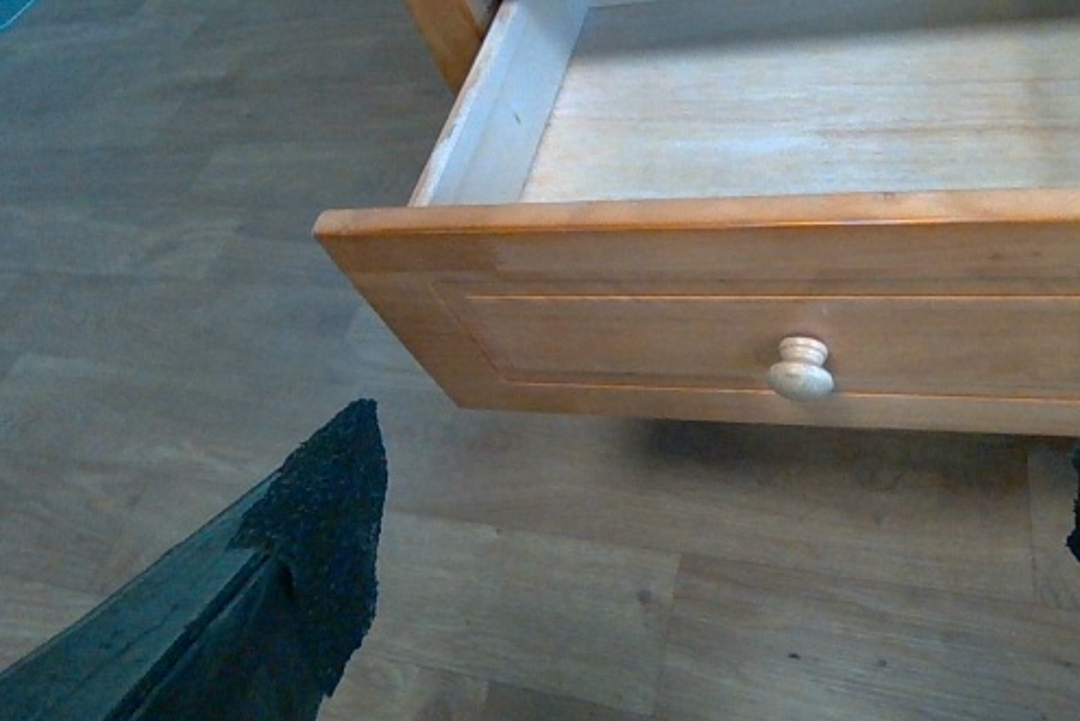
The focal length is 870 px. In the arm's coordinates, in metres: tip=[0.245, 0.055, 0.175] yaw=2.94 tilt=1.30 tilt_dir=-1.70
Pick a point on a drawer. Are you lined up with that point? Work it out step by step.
Drawer: at (956, 168)
Spot straight below the gripper: below the picture
Gap right in the picture ≈ 0.082 m
Gap up in the picture ≈ 0.254 m
Picture right, in the arm's axes = (cos(yaw), sin(yaw)) = (cos(2.94), sin(2.94)) = (-0.980, 0.200)
Picture up, in the arm's axes = (-sin(yaw), cos(yaw)) = (-0.200, -0.980)
Move = gap right × picture right + gap up × picture up = 0.082 × (-0.980, 0.200) + 0.254 × (-0.200, -0.980) = (-0.131, -0.233) m
Goal = tip + move = (0.245, 0.055) + (-0.131, -0.233) = (0.114, -0.178) m
Distance to move = √((-0.131)² + (-0.233)²) = 0.267 m
Lined up (within 0.02 m)? 0.267 ≥ 0.02, so no
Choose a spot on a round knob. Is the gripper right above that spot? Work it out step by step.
Round knob: at (802, 377)
Spot straight below the gripper: below the picture
Gap right in the picture ≈ -0.002 m
Gap up in the picture ≈ 0.127 m
Picture right, in the arm's axes = (cos(yaw), sin(yaw)) = (cos(2.94), sin(2.94)) = (-0.980, 0.200)
Picture up, in the arm's axes = (-sin(yaw), cos(yaw)) = (-0.200, -0.980)
Move = gap right × picture right + gap up × picture up = -0.002 × (-0.980, 0.200) + 0.127 × (-0.200, -0.980) = (-0.023, -0.125) m
Goal = tip + move = (0.245, 0.055) + (-0.023, -0.125) = (0.222, -0.070) m
Distance to move = √((-0.023)² + (-0.125)²) = 0.127 m
Lined up (within 0.02 m)? 0.127 ≥ 0.02, so no
